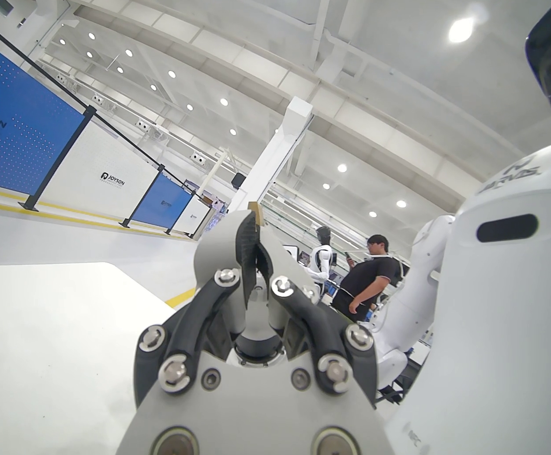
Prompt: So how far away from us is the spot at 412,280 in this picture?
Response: Around 58.5cm.

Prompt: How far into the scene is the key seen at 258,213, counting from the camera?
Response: Around 15.5cm.

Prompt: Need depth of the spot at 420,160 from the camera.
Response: Around 537.5cm.

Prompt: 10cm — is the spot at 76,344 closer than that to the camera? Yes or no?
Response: No.

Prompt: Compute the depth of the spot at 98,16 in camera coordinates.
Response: Around 542.6cm.

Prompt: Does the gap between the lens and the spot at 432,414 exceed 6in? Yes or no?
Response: Yes.

